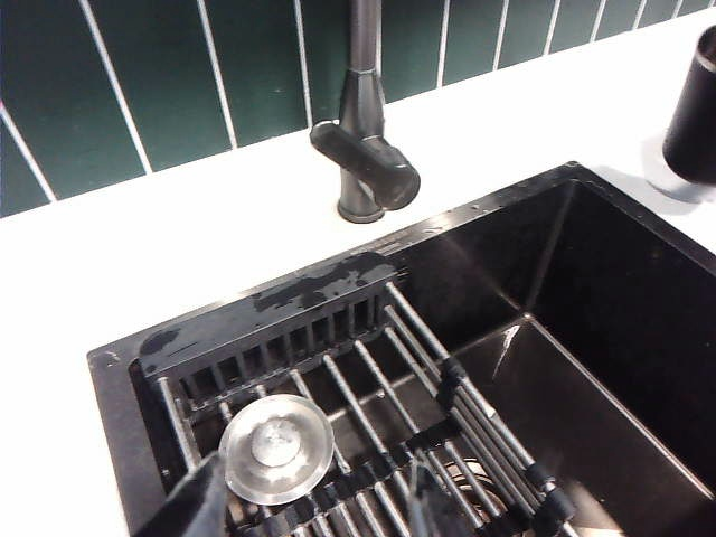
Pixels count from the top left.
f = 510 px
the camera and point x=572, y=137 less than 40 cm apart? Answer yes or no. no
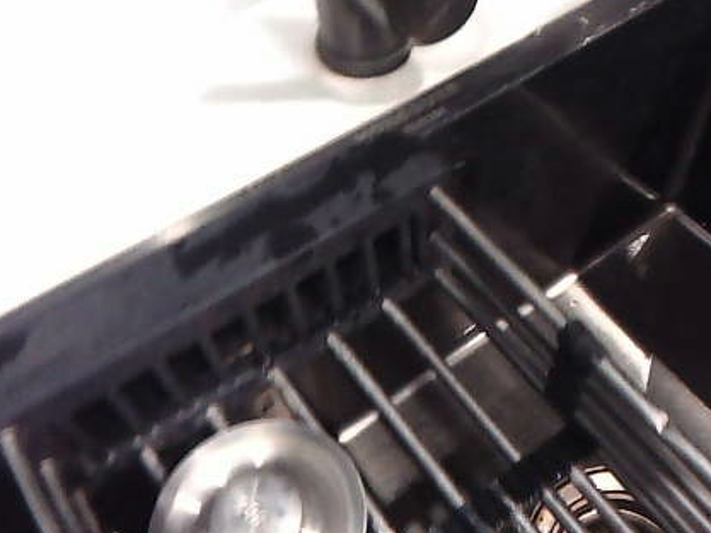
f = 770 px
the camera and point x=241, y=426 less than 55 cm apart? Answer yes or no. yes
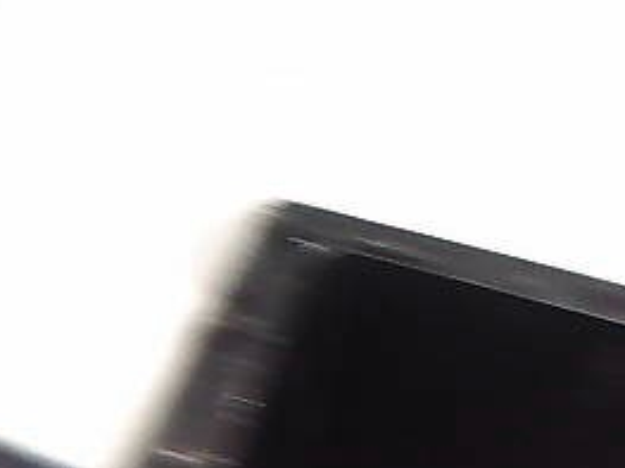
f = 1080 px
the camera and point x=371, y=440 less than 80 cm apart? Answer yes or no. yes
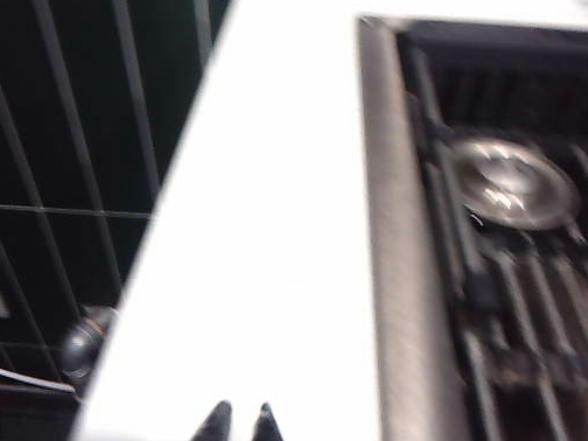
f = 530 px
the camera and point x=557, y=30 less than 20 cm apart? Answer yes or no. no
